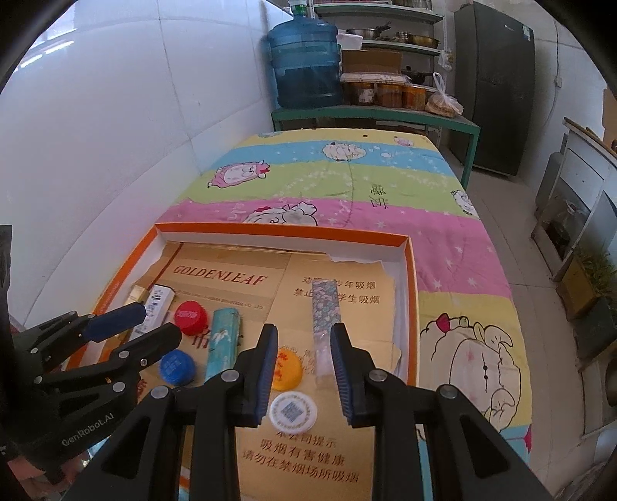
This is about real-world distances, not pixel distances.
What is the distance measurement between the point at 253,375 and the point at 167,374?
0.120m

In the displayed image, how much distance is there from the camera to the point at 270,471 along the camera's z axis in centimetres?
11.3

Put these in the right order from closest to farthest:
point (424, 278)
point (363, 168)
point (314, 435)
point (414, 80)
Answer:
point (314, 435) → point (424, 278) → point (363, 168) → point (414, 80)

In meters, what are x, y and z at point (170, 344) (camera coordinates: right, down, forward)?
(-0.090, 0.050, 0.132)

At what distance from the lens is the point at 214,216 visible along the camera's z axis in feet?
1.014

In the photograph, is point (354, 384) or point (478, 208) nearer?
point (354, 384)

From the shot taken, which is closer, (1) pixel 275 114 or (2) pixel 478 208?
(1) pixel 275 114

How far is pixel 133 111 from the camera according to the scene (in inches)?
9.41

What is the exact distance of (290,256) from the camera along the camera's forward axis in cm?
23.7

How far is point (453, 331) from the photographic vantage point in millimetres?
167

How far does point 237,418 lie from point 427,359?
14.9 cm

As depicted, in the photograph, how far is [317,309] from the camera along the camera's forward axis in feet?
0.565

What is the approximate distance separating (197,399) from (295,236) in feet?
0.591

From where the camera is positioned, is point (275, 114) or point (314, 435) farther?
point (275, 114)

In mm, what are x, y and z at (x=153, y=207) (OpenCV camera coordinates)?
(-265, -108, 340)

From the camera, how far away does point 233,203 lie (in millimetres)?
327

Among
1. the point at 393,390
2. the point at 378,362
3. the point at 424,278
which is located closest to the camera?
the point at 393,390

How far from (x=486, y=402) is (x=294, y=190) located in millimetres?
340

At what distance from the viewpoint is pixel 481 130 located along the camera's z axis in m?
1.181

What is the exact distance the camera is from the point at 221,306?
20.2cm

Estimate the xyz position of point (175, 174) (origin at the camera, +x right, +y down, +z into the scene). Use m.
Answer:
(-0.251, -0.184, 0.380)

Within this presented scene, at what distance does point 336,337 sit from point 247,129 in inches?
28.03

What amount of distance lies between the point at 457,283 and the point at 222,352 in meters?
0.218
